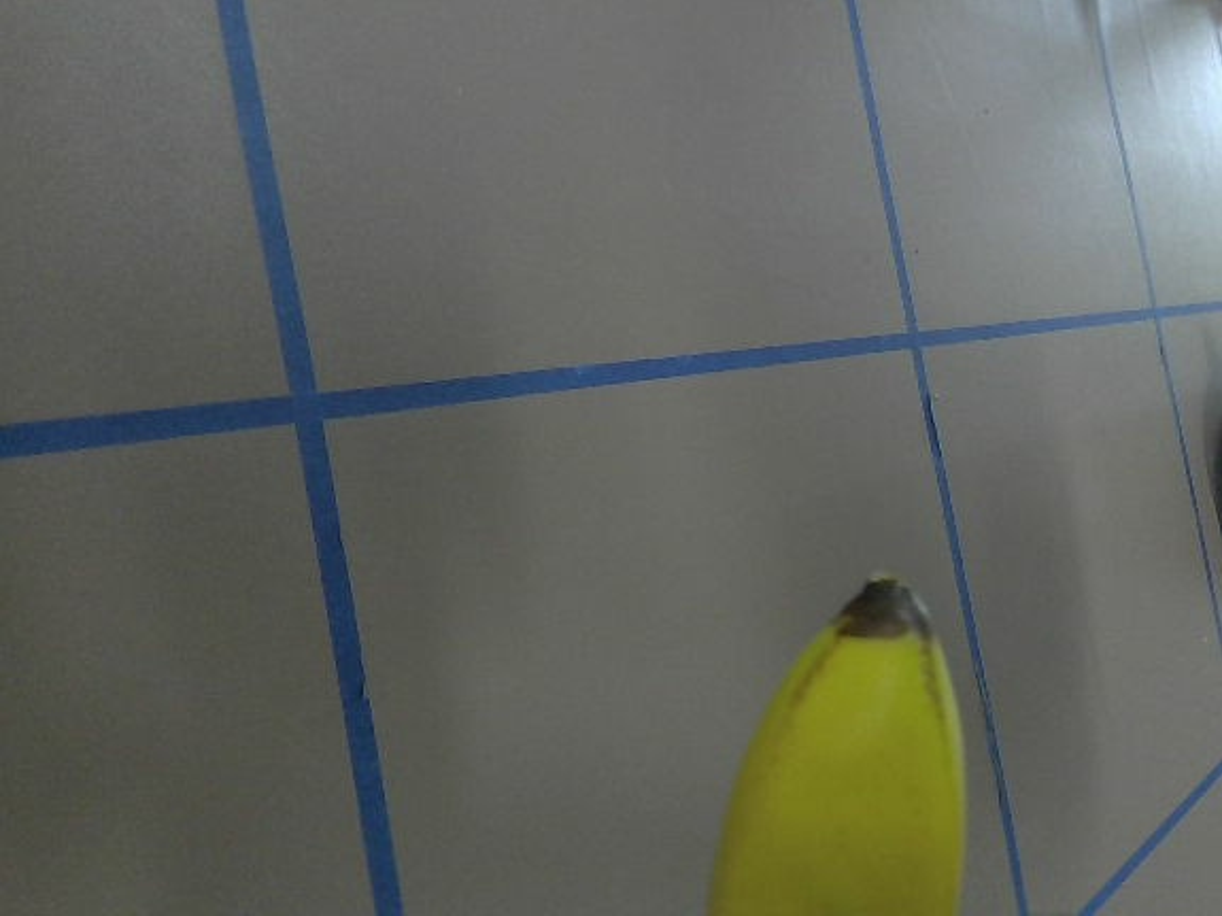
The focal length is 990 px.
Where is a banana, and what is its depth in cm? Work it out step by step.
Location: (842, 825)
Edges: (751, 744), (961, 744)
Apparent size = 961 − 751 = 210 px
True size ≈ 2.9 cm
Distance from the camera = focal length × true size / apparent size = 990 × 2.9 / 210 = 13.7 cm
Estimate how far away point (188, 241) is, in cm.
33.2
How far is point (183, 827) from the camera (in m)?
0.31
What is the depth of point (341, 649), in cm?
34.8
